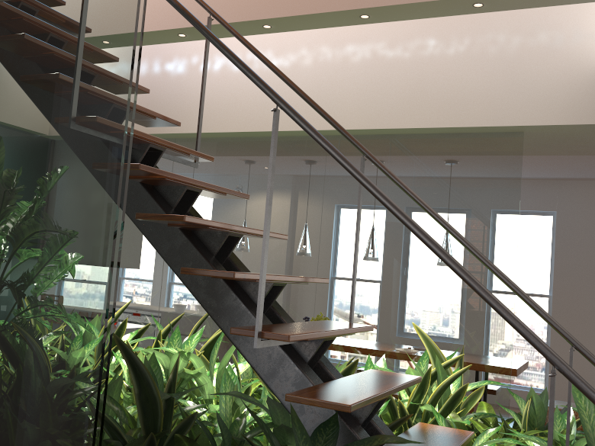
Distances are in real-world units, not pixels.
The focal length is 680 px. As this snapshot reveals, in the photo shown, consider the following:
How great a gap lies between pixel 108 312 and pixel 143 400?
2.09 ft

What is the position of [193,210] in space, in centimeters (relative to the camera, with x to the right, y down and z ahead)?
(-42, -5, 271)

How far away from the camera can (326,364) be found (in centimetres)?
238

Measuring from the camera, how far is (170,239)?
2.45 metres

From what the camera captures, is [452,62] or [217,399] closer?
[217,399]

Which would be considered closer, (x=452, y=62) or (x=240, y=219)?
(x=452, y=62)

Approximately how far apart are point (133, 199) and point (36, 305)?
640 mm

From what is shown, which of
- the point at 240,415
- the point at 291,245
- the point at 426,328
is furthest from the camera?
the point at 291,245

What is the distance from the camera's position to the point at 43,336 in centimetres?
201

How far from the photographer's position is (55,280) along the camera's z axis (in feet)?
6.59

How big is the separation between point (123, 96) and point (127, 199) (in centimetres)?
66

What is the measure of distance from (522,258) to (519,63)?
4963 millimetres

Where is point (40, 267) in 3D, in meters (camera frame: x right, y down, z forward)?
(-0.79, 0.14, 2.04)

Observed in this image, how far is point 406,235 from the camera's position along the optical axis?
4.12 metres

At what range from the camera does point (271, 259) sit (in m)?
4.48

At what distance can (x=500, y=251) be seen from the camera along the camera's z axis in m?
3.89

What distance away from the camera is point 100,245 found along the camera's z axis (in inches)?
76.8

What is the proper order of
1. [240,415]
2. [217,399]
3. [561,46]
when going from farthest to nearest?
1. [561,46]
2. [217,399]
3. [240,415]

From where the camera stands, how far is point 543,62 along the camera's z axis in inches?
148

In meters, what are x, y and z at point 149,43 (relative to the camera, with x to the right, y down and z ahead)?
(-0.92, -1.12, 4.16)

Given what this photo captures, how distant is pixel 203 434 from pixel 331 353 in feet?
5.61

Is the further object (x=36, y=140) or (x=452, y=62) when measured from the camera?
(x=452, y=62)

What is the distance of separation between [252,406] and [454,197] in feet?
6.06
